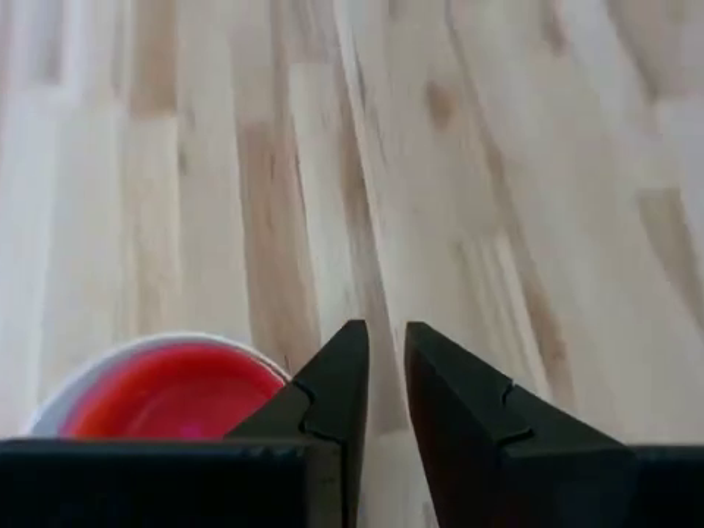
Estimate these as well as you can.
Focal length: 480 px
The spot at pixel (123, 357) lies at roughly 9.0 in from the camera.
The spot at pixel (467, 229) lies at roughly 12.7 in from the camera.
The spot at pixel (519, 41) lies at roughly 15.1 in from the camera.
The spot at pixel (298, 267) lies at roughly 12.4 in from the camera.
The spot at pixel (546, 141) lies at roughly 13.7 in from the camera.
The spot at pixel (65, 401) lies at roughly 9.0 in from the camera.
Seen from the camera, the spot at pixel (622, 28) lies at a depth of 15.2 in.
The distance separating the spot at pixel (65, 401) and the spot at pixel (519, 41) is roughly 15.7 in.
